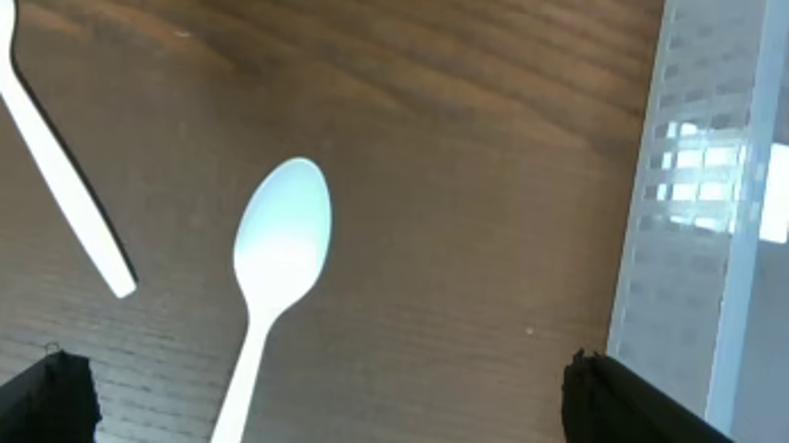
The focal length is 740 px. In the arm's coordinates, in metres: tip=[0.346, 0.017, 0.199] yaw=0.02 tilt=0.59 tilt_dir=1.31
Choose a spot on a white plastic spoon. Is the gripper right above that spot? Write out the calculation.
White plastic spoon: pixel (283, 237)
Where the gripper would land: (226, 268)
Gap right in the picture ≈ 0.022 m
Gap up in the picture ≈ 0.013 m
Picture right, in the arm's axes = (cos(yaw), sin(yaw)) = (cos(0.02), sin(0.02)) = (1.000, 0.020)
Picture up, in the arm's axes = (-sin(yaw), cos(yaw)) = (-0.020, 1.000)
Move = gap right × picture right + gap up × picture up = 0.022 × (1.000, 0.020) + 0.013 × (-0.020, 1.000) = (0.022, 0.013) m
Target = tip + move = (0.346, 0.017) + (0.022, 0.013) = (0.368, 0.030) m
Distance to move = √(0.022² + 0.013²) = 0.026 m
Lined up (within 0.02 m)? 0.026 ≥ 0.02, so no
